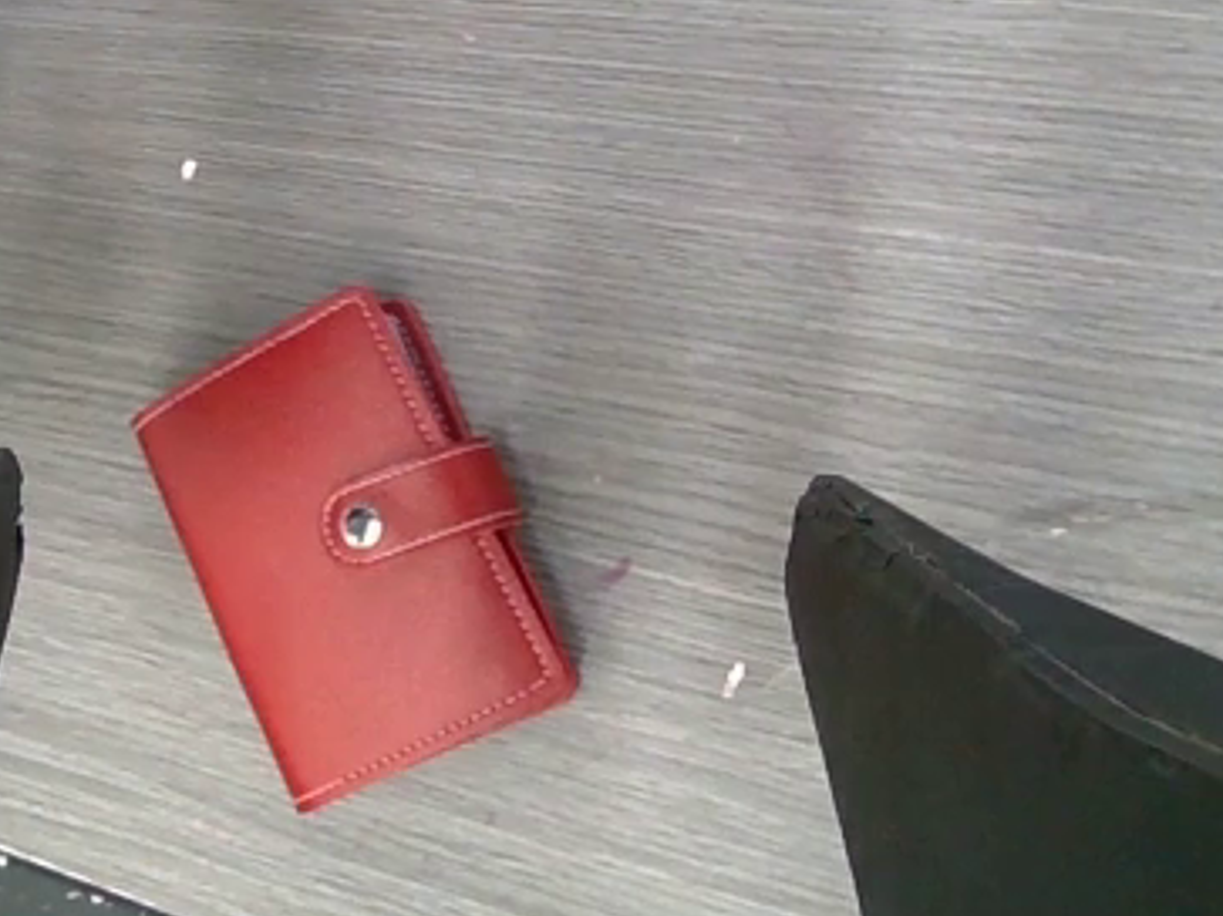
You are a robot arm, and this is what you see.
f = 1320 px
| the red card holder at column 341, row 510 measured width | 0.079 m |
